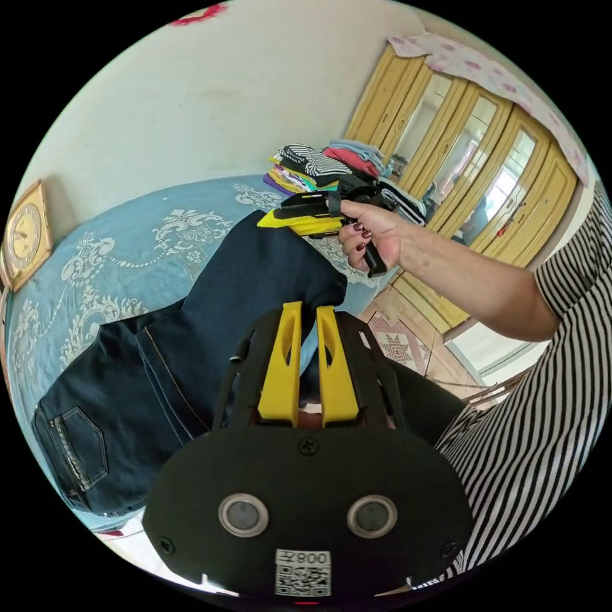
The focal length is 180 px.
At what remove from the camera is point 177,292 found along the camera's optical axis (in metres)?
0.449

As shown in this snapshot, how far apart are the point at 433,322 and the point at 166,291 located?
2.488 meters

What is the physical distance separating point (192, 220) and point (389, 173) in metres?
1.834

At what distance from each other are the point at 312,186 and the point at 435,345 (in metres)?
2.051

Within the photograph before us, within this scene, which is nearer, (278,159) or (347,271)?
(347,271)

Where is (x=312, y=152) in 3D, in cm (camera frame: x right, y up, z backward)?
(2.2, 110.1, -94.0)

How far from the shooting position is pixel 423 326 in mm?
1870

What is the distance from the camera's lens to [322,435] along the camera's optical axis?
0.165 ft

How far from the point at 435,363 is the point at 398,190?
1.716m

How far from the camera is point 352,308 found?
646 millimetres

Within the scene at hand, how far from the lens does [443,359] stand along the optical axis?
170.5cm

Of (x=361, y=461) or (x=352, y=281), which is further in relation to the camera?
(x=352, y=281)

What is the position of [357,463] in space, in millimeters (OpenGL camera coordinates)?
(15, -47, -42)

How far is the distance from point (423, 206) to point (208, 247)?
1858 mm

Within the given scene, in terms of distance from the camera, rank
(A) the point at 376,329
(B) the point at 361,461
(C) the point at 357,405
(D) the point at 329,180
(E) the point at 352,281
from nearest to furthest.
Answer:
(B) the point at 361,461, (C) the point at 357,405, (E) the point at 352,281, (D) the point at 329,180, (A) the point at 376,329

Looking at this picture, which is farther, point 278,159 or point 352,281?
point 278,159

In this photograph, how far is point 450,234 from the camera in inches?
52.48

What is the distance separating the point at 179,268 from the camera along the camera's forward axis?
0.495 meters

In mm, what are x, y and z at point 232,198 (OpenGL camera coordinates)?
(-431, 639, -836)

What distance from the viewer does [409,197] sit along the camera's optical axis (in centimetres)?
127.3

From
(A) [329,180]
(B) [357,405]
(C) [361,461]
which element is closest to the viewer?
(C) [361,461]

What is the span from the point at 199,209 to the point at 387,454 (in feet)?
3.384

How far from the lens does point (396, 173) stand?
1.375 m
